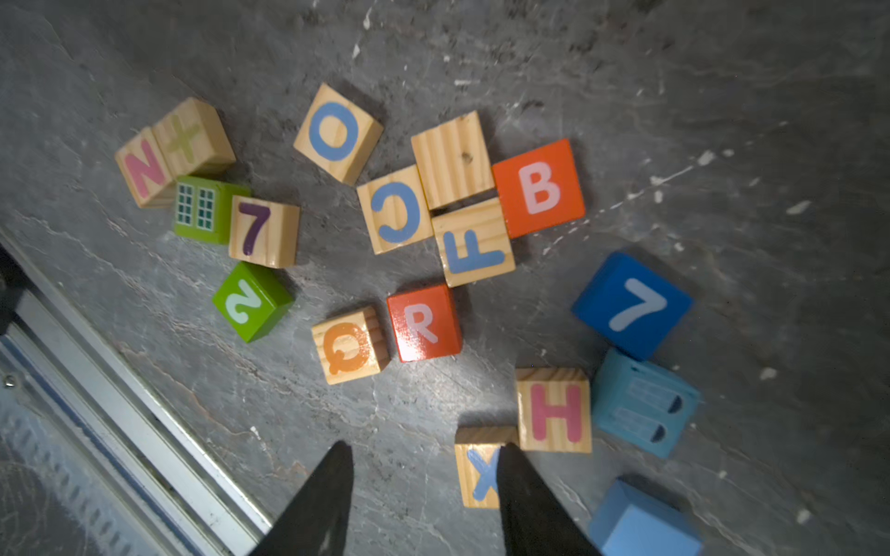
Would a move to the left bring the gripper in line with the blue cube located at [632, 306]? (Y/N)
N
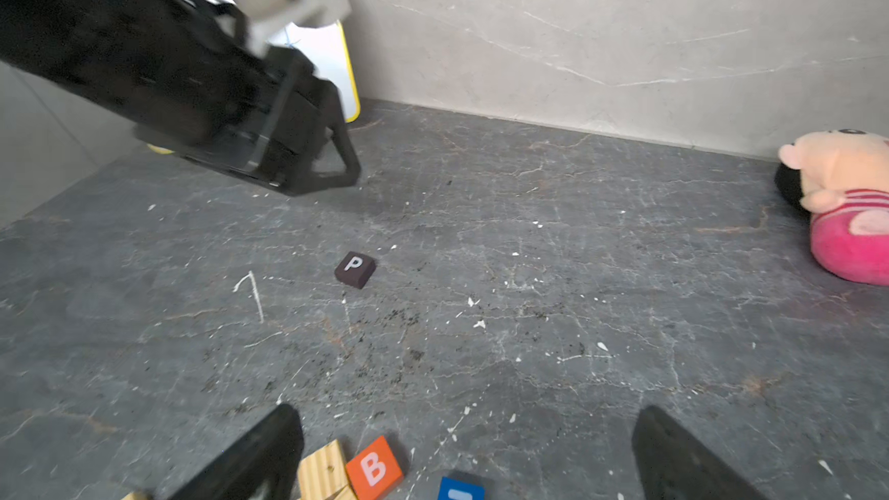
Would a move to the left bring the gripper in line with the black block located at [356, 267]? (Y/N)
Y
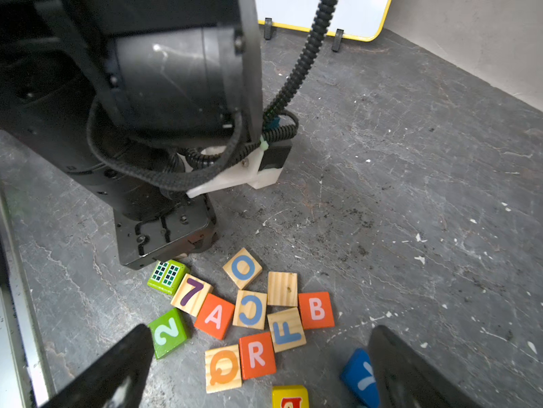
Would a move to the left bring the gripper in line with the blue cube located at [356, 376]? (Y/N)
N
